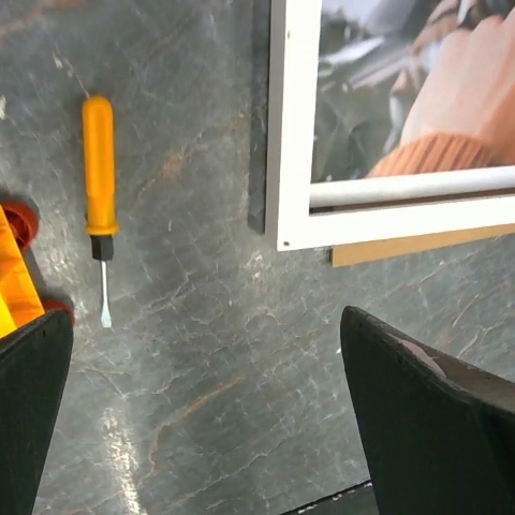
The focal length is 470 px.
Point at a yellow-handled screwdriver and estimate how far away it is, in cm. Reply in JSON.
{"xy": [97, 106], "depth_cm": 23.9}
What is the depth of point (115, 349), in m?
0.311
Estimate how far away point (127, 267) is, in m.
0.293
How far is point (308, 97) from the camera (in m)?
0.259
